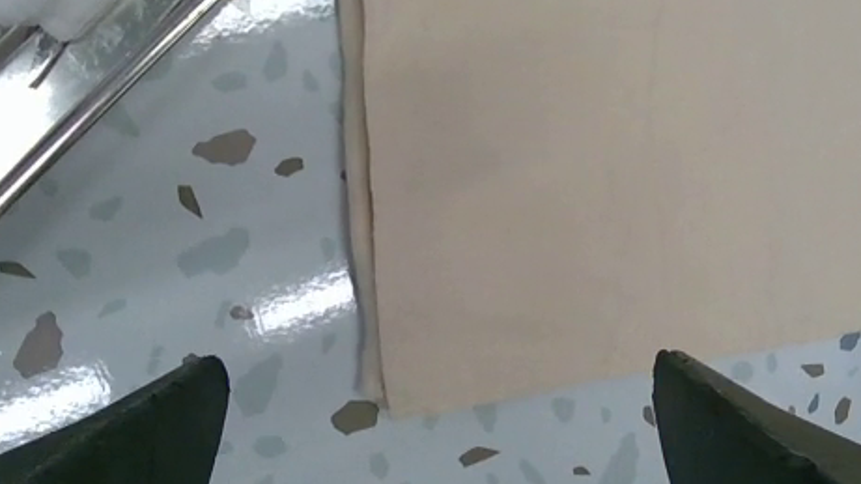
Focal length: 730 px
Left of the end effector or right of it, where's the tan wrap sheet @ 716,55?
Right.
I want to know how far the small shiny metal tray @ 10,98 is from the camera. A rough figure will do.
22 cm.
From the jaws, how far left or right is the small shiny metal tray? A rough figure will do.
14 cm left.
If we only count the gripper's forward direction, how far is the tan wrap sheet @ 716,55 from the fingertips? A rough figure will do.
20 cm.
